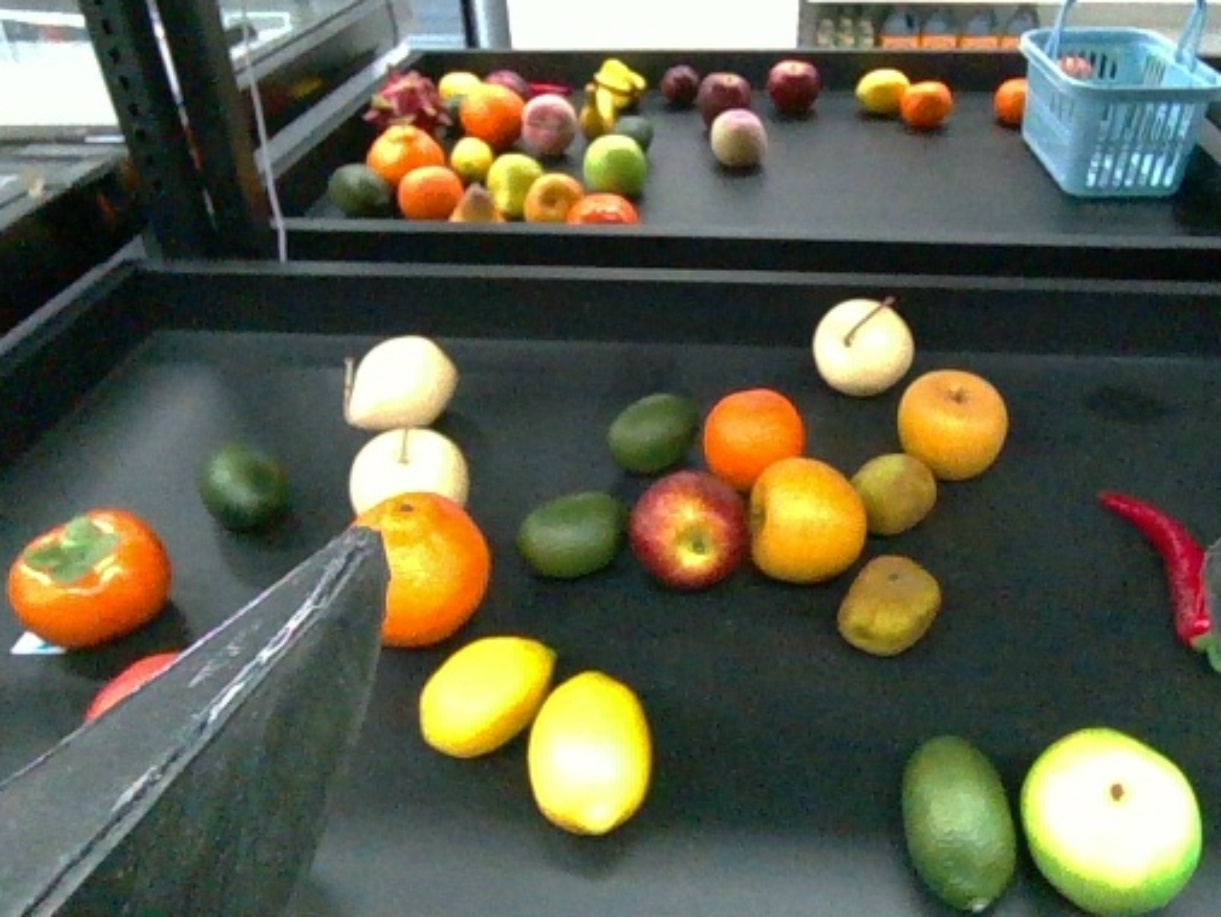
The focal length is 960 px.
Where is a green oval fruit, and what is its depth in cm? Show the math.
Location: (956, 821)
Opposite edges: (903, 830), (1013, 817)
Apparent size = √((1013 - 903)² + (830 - 817)²) = 111 px
Physical size ≈ 5.6 cm
Depth = focal length · physical size / apparent size = 960 · 5.6 / 111 = 48.4 cm
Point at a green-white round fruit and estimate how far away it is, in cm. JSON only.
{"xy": [1108, 821], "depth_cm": 46.8}
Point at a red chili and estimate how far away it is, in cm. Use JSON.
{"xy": [1183, 556], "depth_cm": 66.6}
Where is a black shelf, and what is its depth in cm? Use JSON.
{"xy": [1147, 389], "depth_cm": 88.3}
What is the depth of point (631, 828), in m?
0.522
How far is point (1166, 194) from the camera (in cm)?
139.1
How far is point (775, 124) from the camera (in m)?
1.607
